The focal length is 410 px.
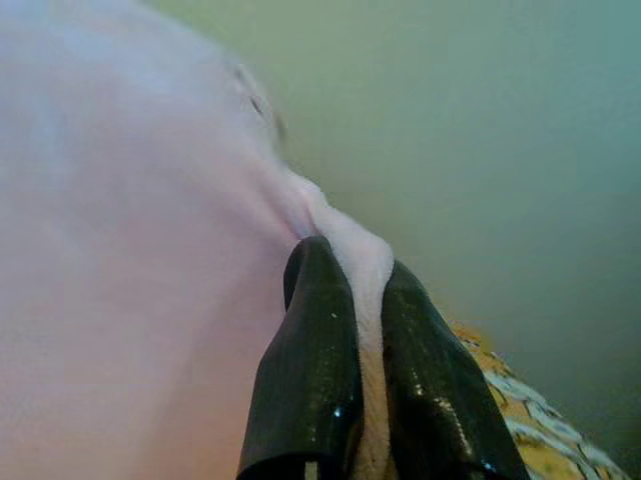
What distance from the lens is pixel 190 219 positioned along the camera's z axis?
0.115 metres

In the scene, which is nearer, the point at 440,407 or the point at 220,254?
the point at 440,407

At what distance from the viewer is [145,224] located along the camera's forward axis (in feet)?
0.379

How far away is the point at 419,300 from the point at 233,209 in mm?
62

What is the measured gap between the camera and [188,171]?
11.9cm

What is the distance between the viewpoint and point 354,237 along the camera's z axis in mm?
88

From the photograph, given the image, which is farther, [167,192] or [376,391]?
[167,192]

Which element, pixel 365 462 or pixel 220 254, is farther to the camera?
pixel 220 254

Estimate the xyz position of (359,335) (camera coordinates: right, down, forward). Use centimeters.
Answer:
(0.6, 1.6, 6.7)

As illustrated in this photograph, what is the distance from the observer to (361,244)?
0.085 metres

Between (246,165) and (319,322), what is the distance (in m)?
0.065

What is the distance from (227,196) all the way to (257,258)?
0.020 m

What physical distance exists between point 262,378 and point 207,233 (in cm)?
6.2

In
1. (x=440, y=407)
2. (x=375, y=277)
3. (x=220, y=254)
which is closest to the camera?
(x=440, y=407)

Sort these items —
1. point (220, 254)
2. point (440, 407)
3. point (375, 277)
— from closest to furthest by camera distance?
point (440, 407), point (375, 277), point (220, 254)

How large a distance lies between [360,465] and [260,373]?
0.78 inches

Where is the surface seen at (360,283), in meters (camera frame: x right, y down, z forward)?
(0.007, 0.009, 0.075)

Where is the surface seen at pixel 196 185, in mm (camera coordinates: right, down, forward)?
(-35, -15, 117)

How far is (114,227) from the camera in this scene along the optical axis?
115 mm

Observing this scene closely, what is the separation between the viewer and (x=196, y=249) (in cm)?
11.3

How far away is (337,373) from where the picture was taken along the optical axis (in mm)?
56

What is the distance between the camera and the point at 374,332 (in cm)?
6.7

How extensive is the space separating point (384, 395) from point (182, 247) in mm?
74
